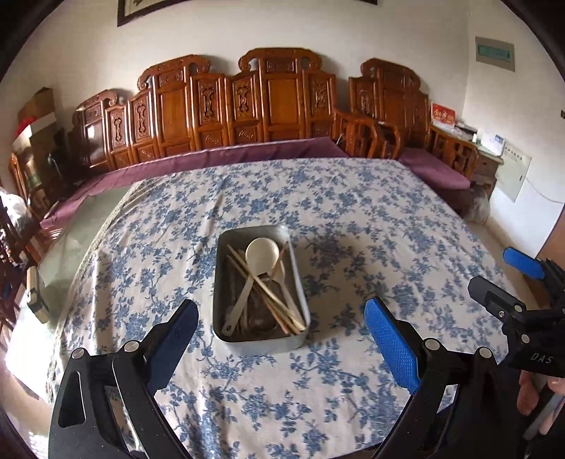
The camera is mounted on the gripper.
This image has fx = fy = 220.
pixel (x=317, y=211) z-depth:
20.2 inches
farther from camera (the carved wooden bench at (x=268, y=102) vs pixel (x=108, y=223)):
The carved wooden bench at (x=268, y=102)
distance between the carved wooden bench at (x=268, y=102) and pixel (x=255, y=125):
6.8 inches
